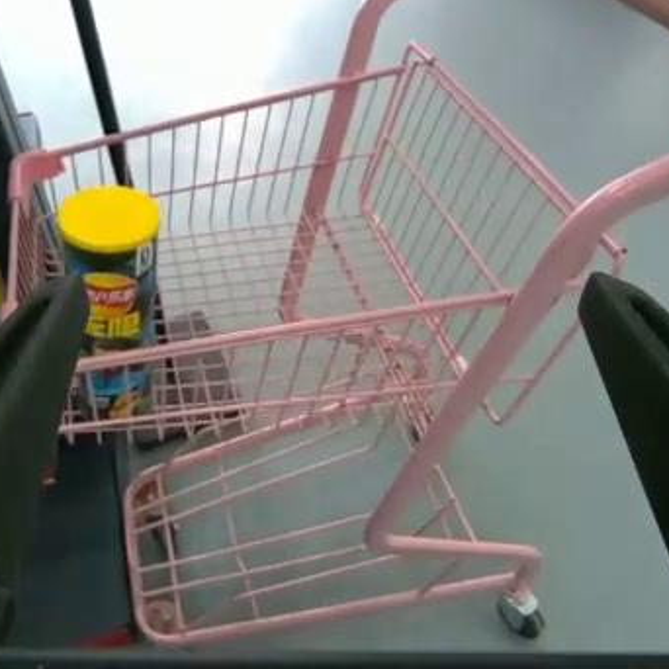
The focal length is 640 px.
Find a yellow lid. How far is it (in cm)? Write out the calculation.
Position in the image: (108, 216)
Edge pixels: (57, 220), (159, 220)
Span in the image = 159 - 57 = 102 px
Actual span ≈ 6.7 cm
Depth = focal length · actual span / span in the image = 640 · 6.7 / 102 = 42.0 cm
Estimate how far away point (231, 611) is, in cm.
100.3
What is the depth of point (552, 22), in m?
2.748
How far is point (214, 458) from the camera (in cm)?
117.6
